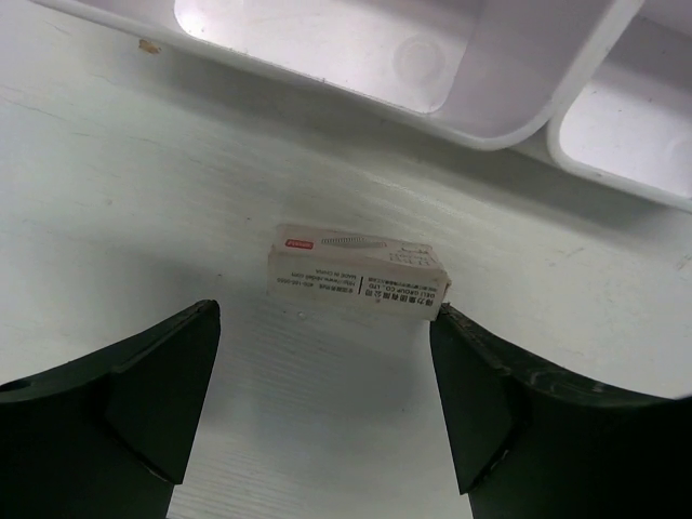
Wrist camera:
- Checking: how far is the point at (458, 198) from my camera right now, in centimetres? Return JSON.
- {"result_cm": 14.7}
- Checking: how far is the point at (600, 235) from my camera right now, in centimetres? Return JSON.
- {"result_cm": 15.1}
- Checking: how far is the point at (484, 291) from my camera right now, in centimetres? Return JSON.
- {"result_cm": 16.0}
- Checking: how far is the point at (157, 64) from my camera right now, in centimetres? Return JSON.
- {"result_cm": 13.4}
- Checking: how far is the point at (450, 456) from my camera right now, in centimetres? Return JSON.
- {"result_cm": 19.0}
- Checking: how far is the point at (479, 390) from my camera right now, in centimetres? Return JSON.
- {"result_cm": 9.5}
